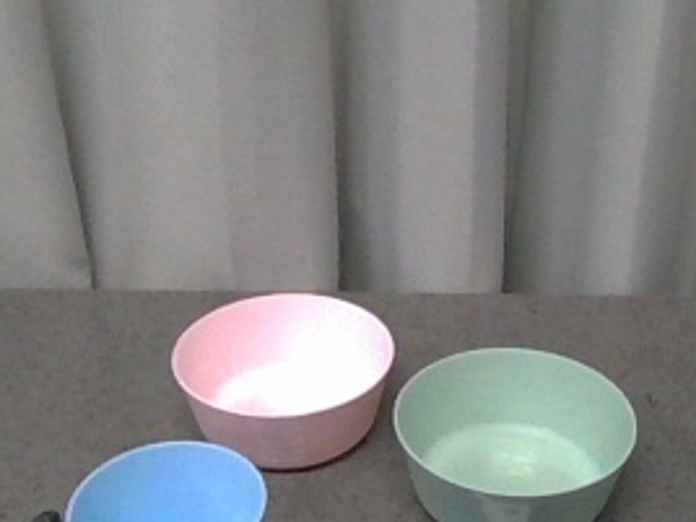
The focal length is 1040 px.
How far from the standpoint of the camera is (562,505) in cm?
46.0

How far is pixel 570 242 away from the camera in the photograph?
2.364 feet

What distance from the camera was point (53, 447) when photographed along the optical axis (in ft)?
1.855

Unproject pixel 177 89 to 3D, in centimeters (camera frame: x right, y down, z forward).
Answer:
(-10.5, -10.5, 65.0)

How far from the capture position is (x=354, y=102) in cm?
67.9

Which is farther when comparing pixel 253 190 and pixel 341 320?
pixel 253 190

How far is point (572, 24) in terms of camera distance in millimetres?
654

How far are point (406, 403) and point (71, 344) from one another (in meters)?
0.248

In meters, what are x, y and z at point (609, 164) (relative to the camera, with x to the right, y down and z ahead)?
(0.173, -0.063, 0.682)

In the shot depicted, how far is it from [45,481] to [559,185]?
0.382 metres

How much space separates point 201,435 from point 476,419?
151mm

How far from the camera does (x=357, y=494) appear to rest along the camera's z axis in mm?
524

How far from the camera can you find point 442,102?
64.9 cm

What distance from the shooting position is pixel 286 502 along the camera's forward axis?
0.520 meters

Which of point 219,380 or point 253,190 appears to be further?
point 253,190

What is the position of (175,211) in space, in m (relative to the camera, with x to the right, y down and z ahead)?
(-0.115, -0.032, 0.698)

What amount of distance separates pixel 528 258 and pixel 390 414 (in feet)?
0.667

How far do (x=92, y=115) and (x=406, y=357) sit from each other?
0.254 metres

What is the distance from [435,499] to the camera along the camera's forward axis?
0.482 meters

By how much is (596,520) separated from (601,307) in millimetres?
222
